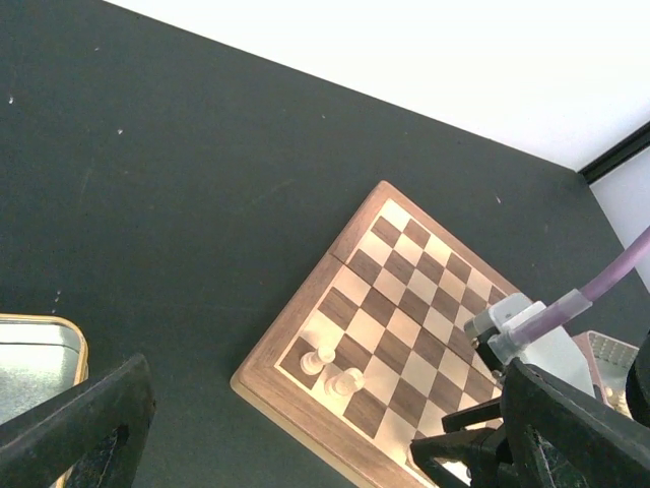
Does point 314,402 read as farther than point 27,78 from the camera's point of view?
No

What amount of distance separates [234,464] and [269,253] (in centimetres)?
17.3

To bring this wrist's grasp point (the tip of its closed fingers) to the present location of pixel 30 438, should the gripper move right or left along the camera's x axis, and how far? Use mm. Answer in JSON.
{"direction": "left", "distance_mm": 45}

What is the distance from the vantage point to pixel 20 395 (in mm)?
235

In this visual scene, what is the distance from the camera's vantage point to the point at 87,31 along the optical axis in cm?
41.4

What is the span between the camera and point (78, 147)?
33.9 centimetres

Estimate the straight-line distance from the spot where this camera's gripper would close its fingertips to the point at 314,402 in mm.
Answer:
211

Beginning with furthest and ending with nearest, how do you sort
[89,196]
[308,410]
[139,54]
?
[139,54], [89,196], [308,410]

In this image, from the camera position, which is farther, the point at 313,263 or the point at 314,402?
the point at 313,263

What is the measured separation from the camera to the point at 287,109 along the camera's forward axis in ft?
1.608

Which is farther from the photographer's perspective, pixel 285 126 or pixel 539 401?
pixel 285 126

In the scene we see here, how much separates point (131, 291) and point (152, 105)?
0.672 feet

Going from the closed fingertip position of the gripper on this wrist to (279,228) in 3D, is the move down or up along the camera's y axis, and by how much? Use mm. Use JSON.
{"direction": "up", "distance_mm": 52}

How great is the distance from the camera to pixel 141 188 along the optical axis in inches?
13.59

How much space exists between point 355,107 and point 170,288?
376mm

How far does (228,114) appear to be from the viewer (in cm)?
43.9

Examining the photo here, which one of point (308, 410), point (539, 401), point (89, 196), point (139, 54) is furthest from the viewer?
point (139, 54)

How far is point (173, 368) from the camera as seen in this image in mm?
283

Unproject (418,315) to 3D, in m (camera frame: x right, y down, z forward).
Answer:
(0.087, 0.064, 0.377)

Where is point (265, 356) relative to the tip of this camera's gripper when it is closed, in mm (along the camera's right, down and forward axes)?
(-46, 46, 196)

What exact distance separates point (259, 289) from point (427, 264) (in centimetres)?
18.1

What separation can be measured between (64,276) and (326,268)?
201 mm

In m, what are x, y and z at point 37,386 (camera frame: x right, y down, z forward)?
(-0.177, 0.085, 0.240)

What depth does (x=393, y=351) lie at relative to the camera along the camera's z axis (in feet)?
1.127

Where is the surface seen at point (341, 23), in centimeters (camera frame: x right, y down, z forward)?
(2.0, -29.9, 53.1)

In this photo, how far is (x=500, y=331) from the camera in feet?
0.657

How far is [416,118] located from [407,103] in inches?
1.98
